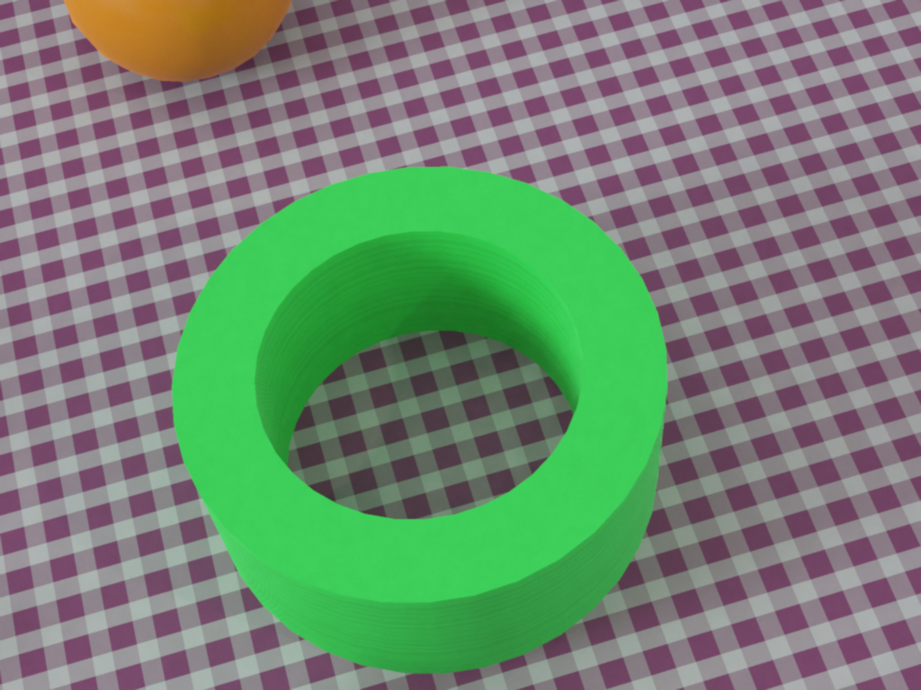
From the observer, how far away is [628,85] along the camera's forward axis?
46.4cm

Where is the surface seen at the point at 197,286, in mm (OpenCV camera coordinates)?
(-73, -16, 439)

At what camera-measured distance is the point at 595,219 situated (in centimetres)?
44.2

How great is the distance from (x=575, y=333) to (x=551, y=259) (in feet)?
0.064

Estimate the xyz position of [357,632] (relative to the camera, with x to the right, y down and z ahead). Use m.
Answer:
(-0.023, 0.065, 0.361)

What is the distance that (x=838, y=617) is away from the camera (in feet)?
1.249

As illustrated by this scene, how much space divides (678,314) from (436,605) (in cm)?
12.3

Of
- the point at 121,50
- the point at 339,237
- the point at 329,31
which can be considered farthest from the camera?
the point at 329,31

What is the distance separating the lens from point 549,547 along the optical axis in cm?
34.3

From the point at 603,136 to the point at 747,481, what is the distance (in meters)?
0.114

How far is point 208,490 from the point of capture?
1.164ft

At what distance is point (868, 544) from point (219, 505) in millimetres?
158

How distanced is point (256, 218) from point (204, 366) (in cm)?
8.8

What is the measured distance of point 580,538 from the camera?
343mm

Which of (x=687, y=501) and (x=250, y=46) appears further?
(x=250, y=46)

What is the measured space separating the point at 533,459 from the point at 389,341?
0.171ft

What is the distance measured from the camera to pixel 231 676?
383mm

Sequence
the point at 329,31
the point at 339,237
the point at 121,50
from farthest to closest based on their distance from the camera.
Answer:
the point at 329,31, the point at 121,50, the point at 339,237

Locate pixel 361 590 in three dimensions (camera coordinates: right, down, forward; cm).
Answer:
(-2.1, 5.3, 34.1)

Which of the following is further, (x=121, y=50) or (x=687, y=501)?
(x=121, y=50)

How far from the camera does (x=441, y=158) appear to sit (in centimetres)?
45.6

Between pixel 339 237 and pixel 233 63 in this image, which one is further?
pixel 233 63

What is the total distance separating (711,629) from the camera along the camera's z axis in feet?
1.251
